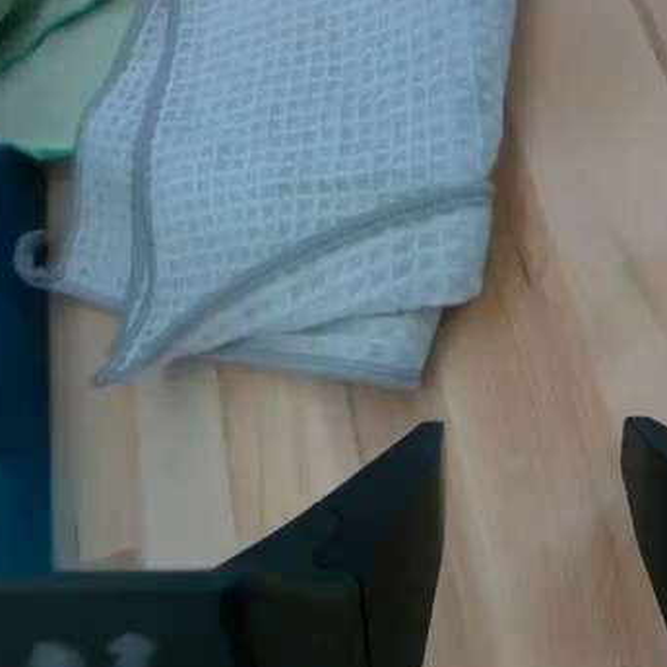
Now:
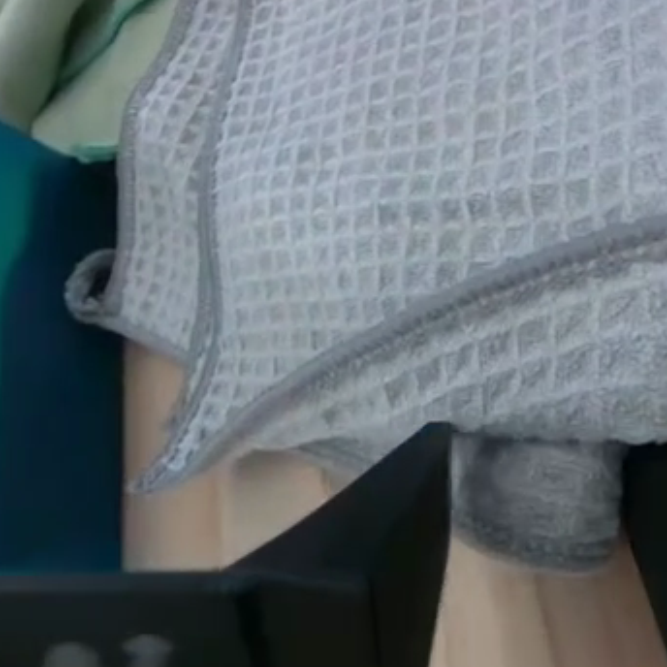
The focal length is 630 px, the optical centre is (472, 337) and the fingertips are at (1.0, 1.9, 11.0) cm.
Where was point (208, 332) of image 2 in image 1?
[144, 280]
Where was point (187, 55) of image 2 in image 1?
[126, 79]
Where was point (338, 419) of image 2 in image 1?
[255, 315]
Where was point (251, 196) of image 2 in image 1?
[182, 179]
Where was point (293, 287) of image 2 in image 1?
[215, 241]
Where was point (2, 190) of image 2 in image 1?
out of view
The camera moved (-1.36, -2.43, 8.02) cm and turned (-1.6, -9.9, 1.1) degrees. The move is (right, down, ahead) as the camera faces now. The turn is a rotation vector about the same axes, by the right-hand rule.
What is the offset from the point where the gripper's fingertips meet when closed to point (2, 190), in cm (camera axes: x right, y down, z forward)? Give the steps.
In image 1: out of view, so can't triangulate
Depth by eye ≈ 20.5 cm
Right of the camera ≈ -15.5 cm
Down from the camera ≈ -4.8 cm
From the fingertips = (right, down, depth) - fingertips = (-15.5, -4.8, 20.5) - (1.0, 1.9, 11.0) = (-16.5, -6.7, 9.5) cm
Between the fingers? no
